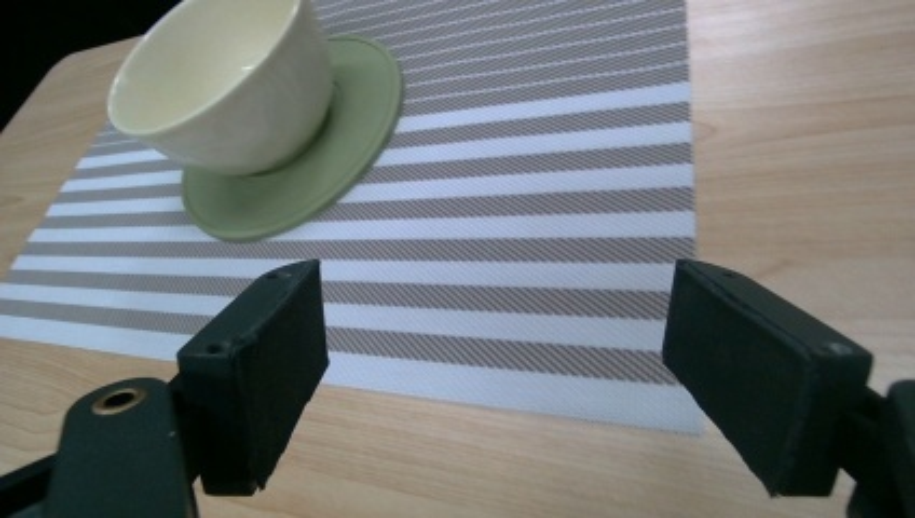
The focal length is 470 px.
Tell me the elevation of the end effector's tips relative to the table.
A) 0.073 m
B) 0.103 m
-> A) 0.073 m
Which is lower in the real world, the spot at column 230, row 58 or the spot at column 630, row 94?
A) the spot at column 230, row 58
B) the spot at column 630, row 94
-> B) the spot at column 630, row 94
